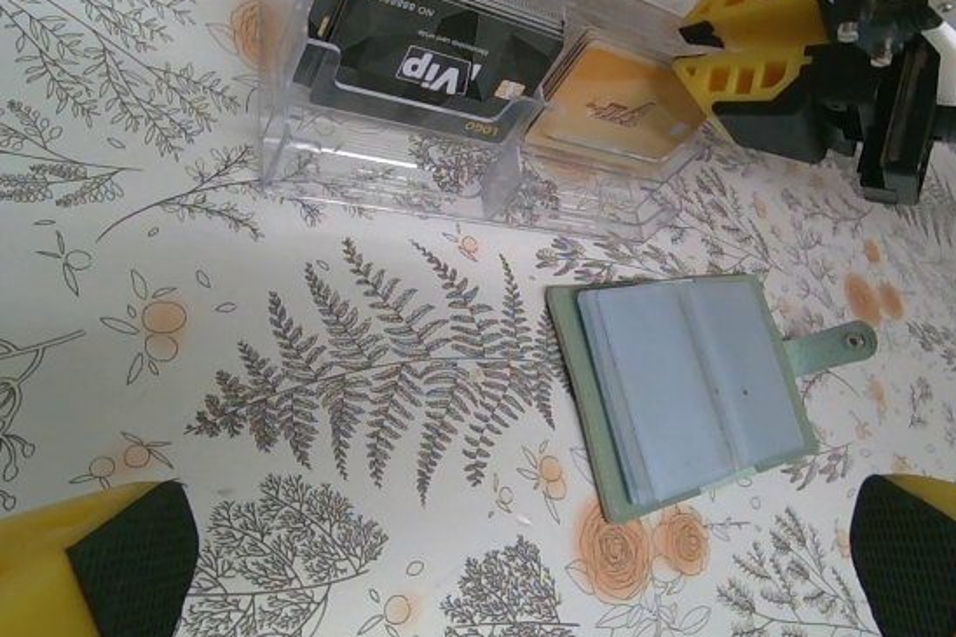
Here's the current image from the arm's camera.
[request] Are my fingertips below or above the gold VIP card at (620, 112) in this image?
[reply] below
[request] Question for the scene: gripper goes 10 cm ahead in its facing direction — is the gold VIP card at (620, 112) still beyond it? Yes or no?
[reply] yes
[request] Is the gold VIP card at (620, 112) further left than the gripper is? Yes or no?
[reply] no
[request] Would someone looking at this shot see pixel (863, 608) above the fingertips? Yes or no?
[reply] no
